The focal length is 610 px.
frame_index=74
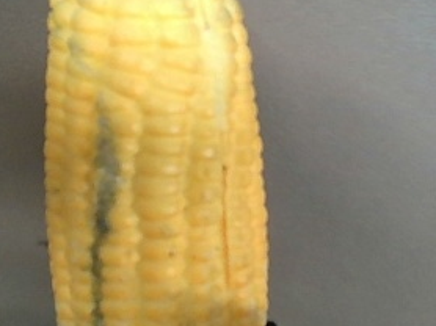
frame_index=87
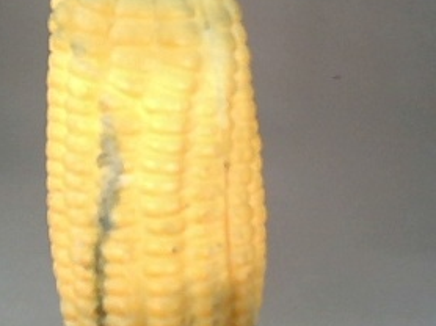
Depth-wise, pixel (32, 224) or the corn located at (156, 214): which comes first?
The corn located at (156, 214).
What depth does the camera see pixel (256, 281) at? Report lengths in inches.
5.2 inches.
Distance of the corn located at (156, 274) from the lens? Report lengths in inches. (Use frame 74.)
4.8 inches.
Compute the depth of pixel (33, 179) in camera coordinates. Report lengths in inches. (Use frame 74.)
6.4 inches.
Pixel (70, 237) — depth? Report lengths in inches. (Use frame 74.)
4.7 inches.
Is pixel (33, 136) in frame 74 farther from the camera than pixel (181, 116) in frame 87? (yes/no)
Yes.
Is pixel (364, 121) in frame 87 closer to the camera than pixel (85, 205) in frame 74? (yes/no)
No.
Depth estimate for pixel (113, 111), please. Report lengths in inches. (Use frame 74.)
4.4 inches.
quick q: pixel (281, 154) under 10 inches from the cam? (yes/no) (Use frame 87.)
No.
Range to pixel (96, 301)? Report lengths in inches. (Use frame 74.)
4.8 inches.
